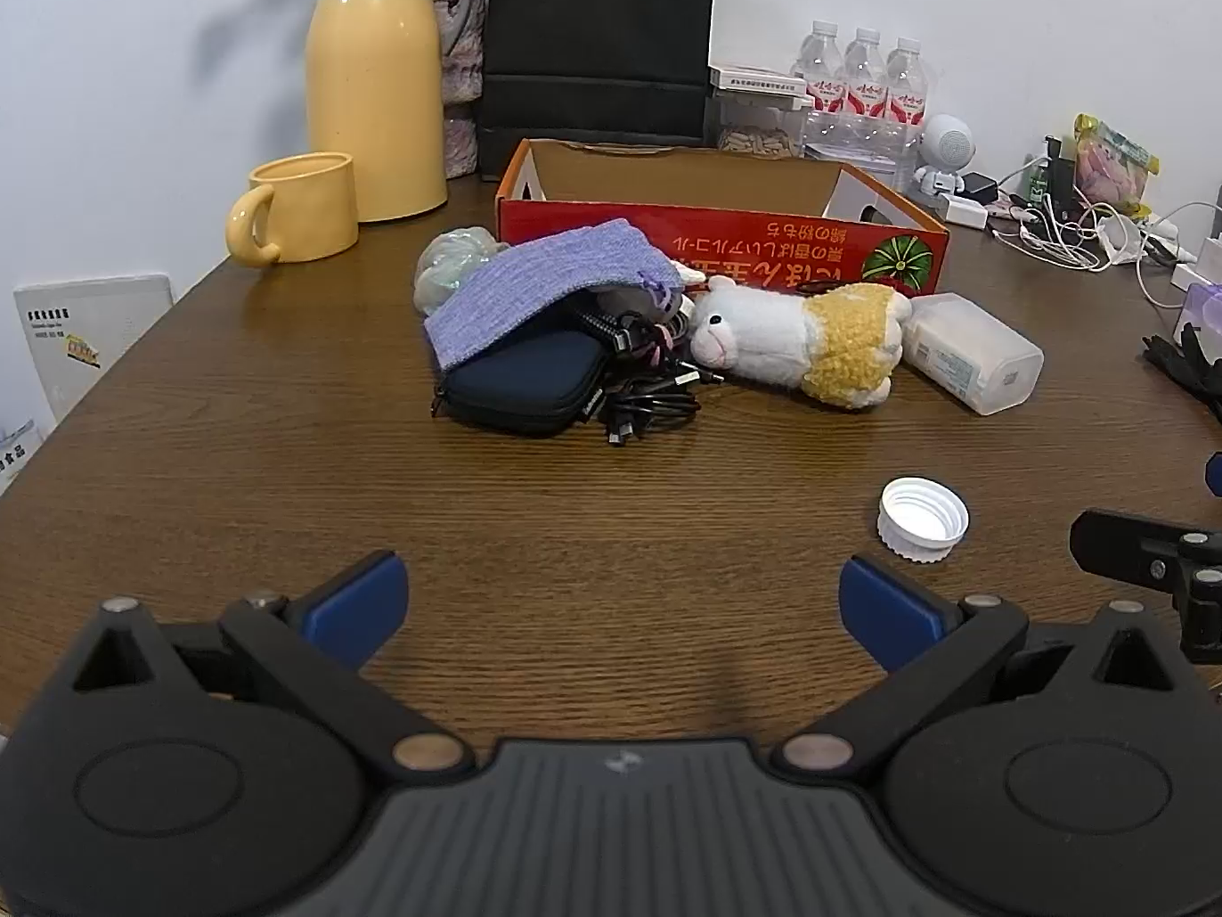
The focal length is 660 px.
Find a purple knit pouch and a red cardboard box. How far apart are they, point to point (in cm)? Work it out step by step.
Purple knit pouch: pixel (527, 303), depth ≈ 32.6 cm
Red cardboard box: pixel (714, 245), depth ≈ 43.7 cm
Difference across the image ≈ 12.3 cm
Depth difference = 43.7 - 32.6 = 11.1 cm
Straight-line distance = sqrt(difference across the image^2 + depth difference^2) = sqrt(12.3^2 + 11.1^2) = 16.6 cm
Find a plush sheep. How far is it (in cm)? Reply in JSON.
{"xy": [803, 334], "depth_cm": 33.8}
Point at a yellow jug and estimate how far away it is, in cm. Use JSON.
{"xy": [376, 89], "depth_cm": 52.4}
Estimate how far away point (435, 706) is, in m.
0.193
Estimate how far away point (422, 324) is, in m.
0.416
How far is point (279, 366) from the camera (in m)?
0.362
